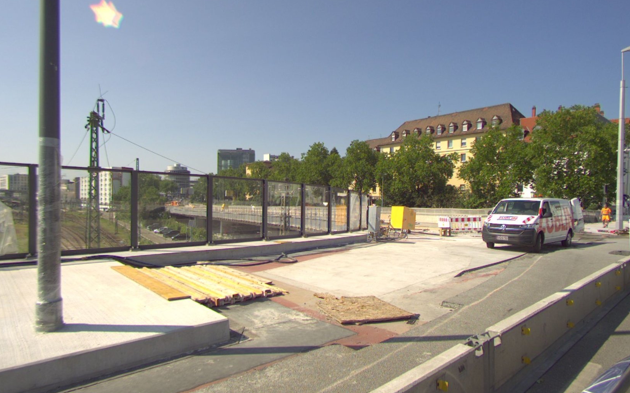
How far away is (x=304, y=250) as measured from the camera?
11.6 meters

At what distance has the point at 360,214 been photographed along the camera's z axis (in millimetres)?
18562

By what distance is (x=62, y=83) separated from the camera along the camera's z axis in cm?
375

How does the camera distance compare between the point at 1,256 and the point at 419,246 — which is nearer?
the point at 419,246

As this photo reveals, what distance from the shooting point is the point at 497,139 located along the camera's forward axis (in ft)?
219

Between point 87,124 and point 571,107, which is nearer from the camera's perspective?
point 87,124

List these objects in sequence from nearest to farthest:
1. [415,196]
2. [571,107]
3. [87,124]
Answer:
[87,124], [571,107], [415,196]

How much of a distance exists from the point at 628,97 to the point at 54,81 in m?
33.8

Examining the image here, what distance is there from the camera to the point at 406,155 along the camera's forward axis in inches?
3010

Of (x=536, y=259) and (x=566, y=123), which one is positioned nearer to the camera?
(x=536, y=259)

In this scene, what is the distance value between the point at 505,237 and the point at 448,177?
67134 millimetres

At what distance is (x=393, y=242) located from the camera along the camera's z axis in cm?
1541

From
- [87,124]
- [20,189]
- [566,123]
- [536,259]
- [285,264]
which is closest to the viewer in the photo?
[20,189]

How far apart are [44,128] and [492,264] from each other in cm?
1084

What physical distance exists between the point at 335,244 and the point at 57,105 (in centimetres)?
1053

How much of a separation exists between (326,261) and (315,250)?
5.97 feet

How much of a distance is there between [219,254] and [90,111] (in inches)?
546

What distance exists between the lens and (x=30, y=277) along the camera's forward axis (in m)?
5.67

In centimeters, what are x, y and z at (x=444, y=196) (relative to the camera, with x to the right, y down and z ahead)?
(2397, 14, 7299)

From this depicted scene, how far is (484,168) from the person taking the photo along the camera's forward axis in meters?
67.8

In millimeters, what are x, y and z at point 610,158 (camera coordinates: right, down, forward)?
(38691, -4830, 53122)

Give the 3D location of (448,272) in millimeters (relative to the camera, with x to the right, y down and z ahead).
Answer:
(3161, 1738, 9291)

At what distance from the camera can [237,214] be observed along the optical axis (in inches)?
2509
